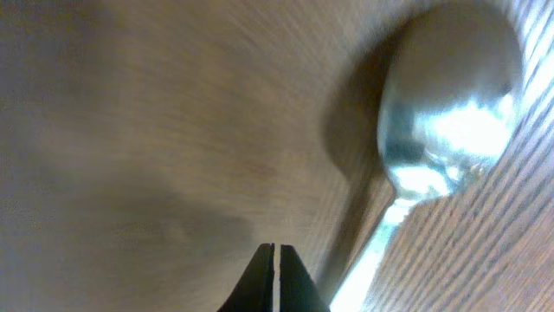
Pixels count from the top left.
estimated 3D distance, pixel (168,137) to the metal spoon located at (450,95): 0.094 m
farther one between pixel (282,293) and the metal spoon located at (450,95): the metal spoon located at (450,95)
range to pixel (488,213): 0.108 m
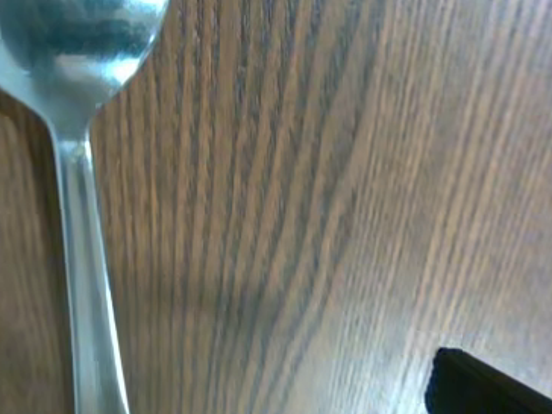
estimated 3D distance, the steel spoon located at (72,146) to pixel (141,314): 0.050 m
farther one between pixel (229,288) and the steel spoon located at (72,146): pixel (229,288)
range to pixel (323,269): 0.130 m
